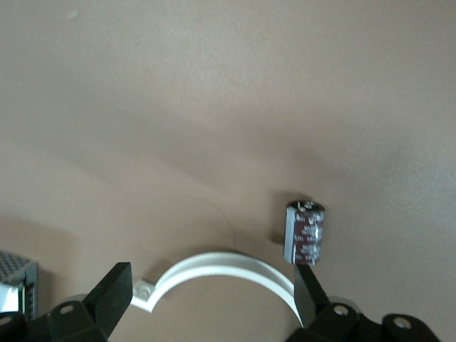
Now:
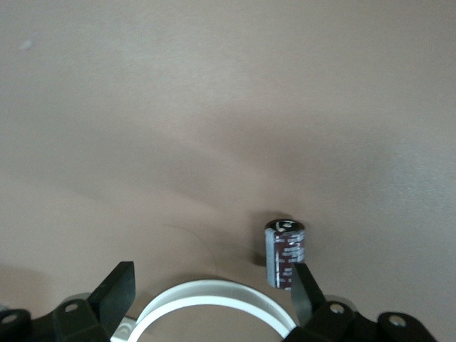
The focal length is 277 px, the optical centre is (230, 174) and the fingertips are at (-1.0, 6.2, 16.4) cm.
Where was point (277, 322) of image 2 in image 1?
[289, 296]
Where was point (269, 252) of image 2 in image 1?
[289, 229]
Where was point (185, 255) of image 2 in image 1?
[206, 227]
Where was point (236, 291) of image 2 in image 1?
[252, 265]
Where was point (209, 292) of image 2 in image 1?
[227, 263]
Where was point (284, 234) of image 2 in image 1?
[305, 213]
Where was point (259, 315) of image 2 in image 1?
[273, 289]
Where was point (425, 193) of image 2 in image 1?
[445, 186]
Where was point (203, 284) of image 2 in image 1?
[221, 256]
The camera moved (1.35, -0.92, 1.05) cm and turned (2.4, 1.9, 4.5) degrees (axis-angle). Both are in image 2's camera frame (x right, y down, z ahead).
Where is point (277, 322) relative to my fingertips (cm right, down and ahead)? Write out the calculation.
Same point in image 1: (289, 296)
Lens distortion: small
With the camera's turn undone = (289, 296) rotated by (-2.4, -1.9, -4.5) degrees = (290, 304)
Disparity in y = 304 - 322 = -18 px
Pixels from centre = 304 - 174 = 130 px
Depth = (focal length × move down - pixels from centre × move ahead) / disparity = (277 × (-0.92) - 130 × 1.05) / (-18) = (-254.84 - 136.5) / (-18) = -391.34 / (-18) = 21.7 cm
Right of the camera = (x - centre x) × depth / focal length = (277 - 230) × 21.7 / 277 = 3.7 cm
Down from the camera = (y - centre y) × depth / focal length = (322 - 174) × 21.7 / 277 = 11.6 cm
From the fingertips = (right, down, depth) - fingertips = (3.7, 11.6, 21.7) - (-1.0, 6.2, 16.4) = (4.7, 5.4, 5.3) cm
If I closed now, would that point be between the fingertips? no
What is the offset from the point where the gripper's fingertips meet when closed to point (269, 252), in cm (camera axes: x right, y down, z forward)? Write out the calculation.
Same point in image 1: (289, 229)
Lens distortion: small
With the camera's turn undone = (289, 229) rotated by (-2.4, -1.9, -4.5) degrees = (285, 236)
Disparity in x = 285 - 269 = 16 px
Pixels from centre = 285 - 230 = 55 px
Depth = (focal length × move right - pixels from centre × move ahead) / disparity = (277 × 1.35 - 55 × 1.05) / 16 = (373.95 - 57.75) / 16 = 316.2 / 16 = 19.8 cm
Right of the camera = (x - centre x) × depth / focal length = (269 - 230) × 19.8 / 277 = 2.8 cm
Down from the camera = (y - centre y) × depth / focal length = (252 - 174) × 19.8 / 277 = 5.6 cm
From the fingertips = (right, down, depth) - fingertips = (2.8, 5.6, 19.8) - (-1.0, 6.2, 16.4) = (3.8, -0.6, 3.4) cm
If I closed now, would that point be between the fingertips? no
